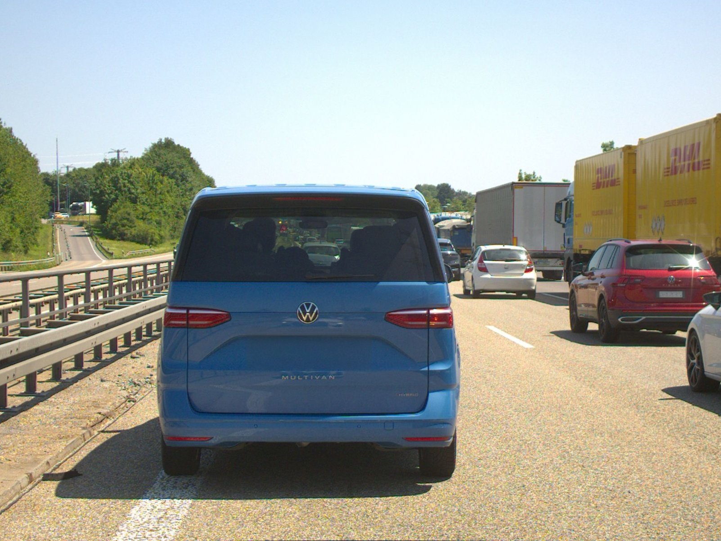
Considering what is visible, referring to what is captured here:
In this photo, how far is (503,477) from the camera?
33.0ft

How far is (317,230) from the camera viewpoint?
30.3ft

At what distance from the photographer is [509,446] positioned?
11.5m

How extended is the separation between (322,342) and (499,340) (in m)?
15.0

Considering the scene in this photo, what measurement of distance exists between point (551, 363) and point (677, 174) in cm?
1576

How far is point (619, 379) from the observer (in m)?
17.4

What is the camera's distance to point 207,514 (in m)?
8.63

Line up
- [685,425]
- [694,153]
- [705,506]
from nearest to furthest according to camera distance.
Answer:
1. [705,506]
2. [685,425]
3. [694,153]

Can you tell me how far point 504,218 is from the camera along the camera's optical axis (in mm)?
69395

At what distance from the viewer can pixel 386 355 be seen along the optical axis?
9.25m

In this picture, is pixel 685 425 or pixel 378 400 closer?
pixel 378 400

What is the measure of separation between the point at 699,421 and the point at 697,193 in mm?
19610

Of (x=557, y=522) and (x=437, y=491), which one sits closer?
(x=557, y=522)

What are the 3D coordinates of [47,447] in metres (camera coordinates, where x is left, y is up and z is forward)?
(2.21, -1.24, 10.86)

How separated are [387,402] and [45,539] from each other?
90.5 inches

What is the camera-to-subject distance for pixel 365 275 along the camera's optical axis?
9.24 meters

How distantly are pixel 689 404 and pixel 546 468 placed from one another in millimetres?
4721

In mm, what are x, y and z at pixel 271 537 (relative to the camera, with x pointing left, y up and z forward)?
(462, -1370, 7998)

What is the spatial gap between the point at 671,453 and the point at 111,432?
4.35 metres

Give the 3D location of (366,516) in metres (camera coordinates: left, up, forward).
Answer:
(-0.03, -1.39, 8.81)

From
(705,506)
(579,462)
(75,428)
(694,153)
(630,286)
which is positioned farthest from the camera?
(694,153)

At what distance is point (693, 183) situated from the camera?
3298cm

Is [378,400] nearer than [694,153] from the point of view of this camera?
Yes
